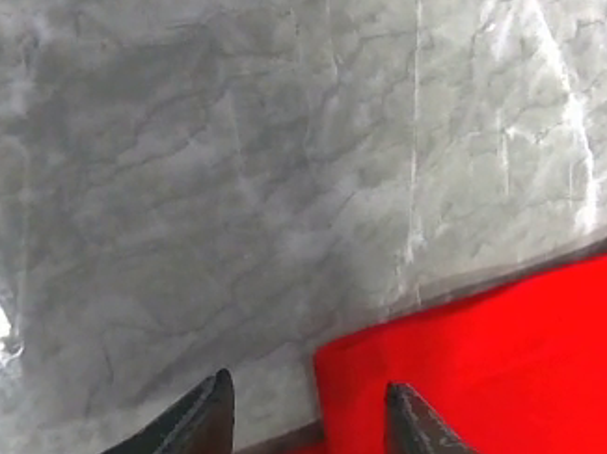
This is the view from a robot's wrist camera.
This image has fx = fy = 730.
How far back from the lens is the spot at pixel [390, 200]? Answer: roughly 15 cm
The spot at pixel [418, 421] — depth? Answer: roughly 11 cm
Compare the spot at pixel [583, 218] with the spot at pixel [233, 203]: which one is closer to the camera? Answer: the spot at pixel [233, 203]
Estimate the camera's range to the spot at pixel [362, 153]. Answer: roughly 15 cm
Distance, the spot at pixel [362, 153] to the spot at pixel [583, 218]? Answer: roughly 6 cm
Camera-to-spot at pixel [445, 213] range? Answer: roughly 16 cm
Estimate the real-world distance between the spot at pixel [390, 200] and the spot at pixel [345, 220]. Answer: roughly 1 cm
